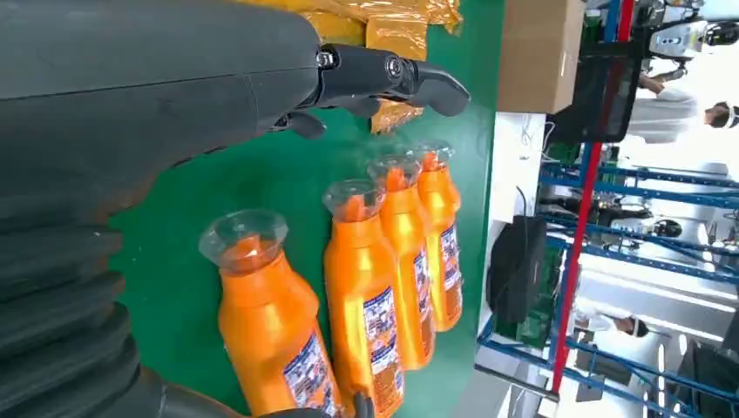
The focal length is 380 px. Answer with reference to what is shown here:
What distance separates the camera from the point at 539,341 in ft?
9.01

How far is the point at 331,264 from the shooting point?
1.255 feet

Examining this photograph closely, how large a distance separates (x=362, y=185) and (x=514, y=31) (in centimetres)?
52.1

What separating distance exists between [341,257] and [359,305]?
51 mm

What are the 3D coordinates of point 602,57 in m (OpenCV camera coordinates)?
(1.078, -0.709, 1.727)

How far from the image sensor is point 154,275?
0.25m

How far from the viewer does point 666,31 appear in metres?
3.00

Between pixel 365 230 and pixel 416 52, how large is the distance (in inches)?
9.76

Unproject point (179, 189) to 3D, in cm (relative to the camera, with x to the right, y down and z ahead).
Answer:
(-12.7, -1.5, 25.4)

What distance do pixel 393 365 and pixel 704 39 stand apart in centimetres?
393.5

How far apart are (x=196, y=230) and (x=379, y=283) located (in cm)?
18.6

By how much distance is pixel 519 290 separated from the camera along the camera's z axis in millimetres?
997

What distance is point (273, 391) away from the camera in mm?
288

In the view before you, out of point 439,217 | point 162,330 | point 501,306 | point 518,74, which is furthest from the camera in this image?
point 501,306

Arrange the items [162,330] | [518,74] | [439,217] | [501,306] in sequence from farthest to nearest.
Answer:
[501,306] > [518,74] > [439,217] > [162,330]

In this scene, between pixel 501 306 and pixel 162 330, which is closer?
pixel 162 330

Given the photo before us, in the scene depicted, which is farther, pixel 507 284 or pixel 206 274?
pixel 507 284

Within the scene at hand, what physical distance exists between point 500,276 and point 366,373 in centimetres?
66.9

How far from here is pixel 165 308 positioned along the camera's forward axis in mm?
261

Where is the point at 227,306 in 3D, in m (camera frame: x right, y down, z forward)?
(-0.104, 0.070, 0.279)

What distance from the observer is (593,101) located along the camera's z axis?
177.6cm

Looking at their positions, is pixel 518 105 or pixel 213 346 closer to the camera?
pixel 213 346

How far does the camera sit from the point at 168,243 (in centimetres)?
25.5
